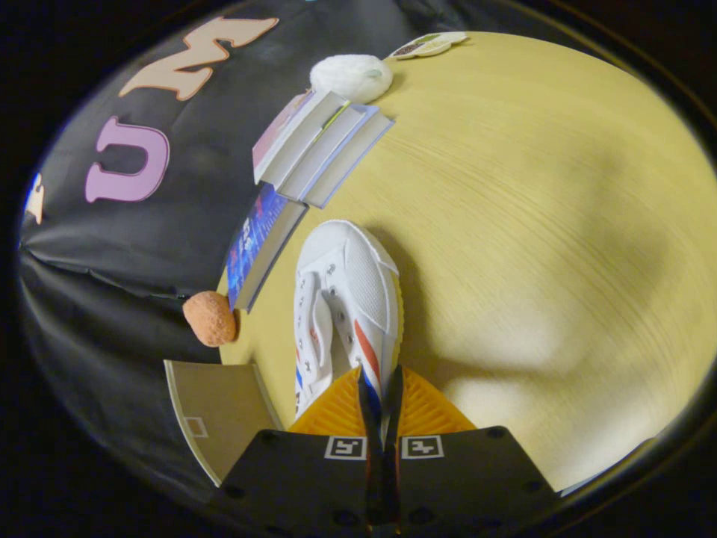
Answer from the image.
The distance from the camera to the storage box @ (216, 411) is 24.9 centimeters.
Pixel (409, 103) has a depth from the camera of 25.0 centimeters.
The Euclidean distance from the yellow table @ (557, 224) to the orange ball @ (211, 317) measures 56.9 centimeters.
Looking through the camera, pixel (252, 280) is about 39.9 centimeters away.
